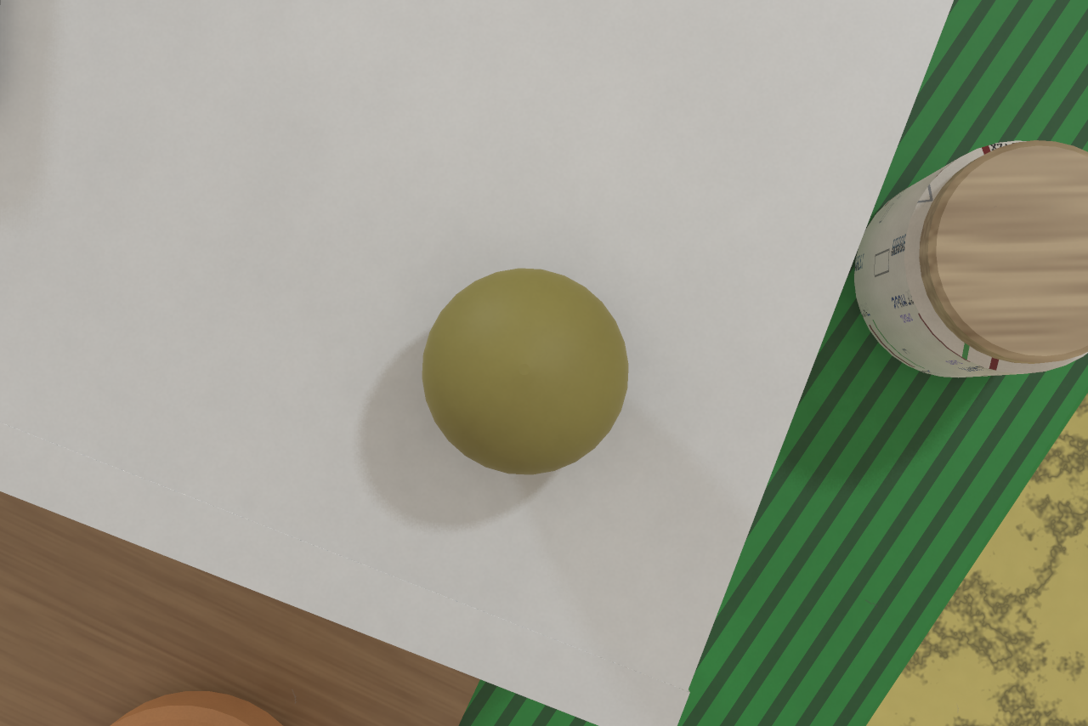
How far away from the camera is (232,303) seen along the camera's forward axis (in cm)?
31.7

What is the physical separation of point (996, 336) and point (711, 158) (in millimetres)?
184

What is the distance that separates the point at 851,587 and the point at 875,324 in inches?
3.89

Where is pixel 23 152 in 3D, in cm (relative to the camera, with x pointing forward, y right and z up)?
(31.8, -10.8, 4.4)

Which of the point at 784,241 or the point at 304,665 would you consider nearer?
the point at 784,241

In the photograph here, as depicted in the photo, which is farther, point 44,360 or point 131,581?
point 131,581

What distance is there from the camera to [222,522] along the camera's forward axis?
315 mm

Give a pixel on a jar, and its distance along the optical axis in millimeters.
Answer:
[983, 263], 467 millimeters

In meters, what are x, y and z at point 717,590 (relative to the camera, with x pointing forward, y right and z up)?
(0.316, 0.036, -0.047)

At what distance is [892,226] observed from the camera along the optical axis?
1.688ft

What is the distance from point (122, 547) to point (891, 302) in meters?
0.291

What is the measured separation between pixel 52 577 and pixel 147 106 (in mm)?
300

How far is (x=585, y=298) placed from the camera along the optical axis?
0.945 feet

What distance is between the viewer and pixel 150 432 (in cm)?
31.6

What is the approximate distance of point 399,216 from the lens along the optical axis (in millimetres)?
318

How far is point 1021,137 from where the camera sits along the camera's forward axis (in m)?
0.573

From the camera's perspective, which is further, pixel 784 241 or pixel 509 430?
pixel 784 241

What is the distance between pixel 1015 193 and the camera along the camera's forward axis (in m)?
0.468
